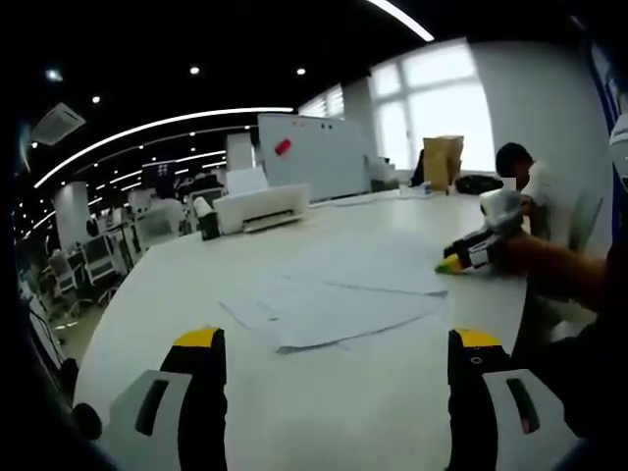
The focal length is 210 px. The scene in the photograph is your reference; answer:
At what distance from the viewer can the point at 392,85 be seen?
7.445ft

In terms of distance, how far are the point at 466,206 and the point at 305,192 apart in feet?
2.533

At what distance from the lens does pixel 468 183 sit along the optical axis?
1.196m

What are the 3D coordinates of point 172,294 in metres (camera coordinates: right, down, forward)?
(-0.334, 0.121, 0.321)

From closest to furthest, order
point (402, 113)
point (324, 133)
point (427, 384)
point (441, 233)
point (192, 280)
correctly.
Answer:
point (427, 384), point (192, 280), point (441, 233), point (324, 133), point (402, 113)

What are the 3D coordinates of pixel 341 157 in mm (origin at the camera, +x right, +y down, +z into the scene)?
(66, -580, 1445)

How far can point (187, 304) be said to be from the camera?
0.290 m

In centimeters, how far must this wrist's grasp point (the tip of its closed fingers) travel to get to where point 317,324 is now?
13.5

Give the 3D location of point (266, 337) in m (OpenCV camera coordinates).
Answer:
(-0.082, 0.124, 0.224)

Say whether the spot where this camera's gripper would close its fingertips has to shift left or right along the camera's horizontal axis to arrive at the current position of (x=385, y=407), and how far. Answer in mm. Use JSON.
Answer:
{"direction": "right", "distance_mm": 45}

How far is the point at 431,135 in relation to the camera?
2121 mm

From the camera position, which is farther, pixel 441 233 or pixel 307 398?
pixel 441 233

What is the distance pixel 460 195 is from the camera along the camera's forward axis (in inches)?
46.05

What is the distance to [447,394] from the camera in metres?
0.117

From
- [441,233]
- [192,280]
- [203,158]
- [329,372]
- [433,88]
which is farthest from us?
[203,158]

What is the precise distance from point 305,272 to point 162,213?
2086 millimetres

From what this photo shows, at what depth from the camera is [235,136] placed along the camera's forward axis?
4226 millimetres

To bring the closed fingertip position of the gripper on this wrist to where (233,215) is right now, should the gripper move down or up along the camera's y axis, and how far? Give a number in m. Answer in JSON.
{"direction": "up", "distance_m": 0.133}

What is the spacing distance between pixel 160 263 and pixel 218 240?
9.77 inches

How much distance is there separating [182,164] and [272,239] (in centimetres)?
564.2

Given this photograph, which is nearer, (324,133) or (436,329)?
(436,329)

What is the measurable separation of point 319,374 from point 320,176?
130.6cm

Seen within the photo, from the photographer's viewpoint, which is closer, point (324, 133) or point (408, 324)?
point (408, 324)

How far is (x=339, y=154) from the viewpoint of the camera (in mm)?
1426

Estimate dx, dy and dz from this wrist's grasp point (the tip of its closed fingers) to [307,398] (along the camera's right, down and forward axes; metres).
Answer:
(-0.020, 0.093, 0.016)

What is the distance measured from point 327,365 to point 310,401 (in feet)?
0.153

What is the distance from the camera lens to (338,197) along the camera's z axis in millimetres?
1478
